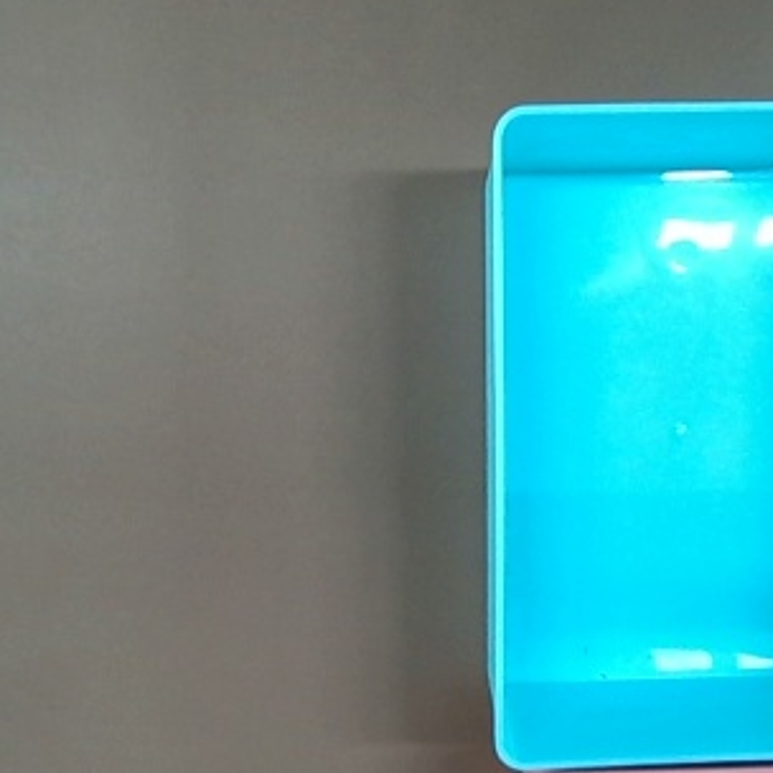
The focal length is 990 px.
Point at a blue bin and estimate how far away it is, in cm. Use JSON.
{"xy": [748, 293], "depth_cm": 56.0}
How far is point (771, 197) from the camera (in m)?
0.553
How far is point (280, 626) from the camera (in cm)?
58.3
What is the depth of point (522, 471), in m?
0.572
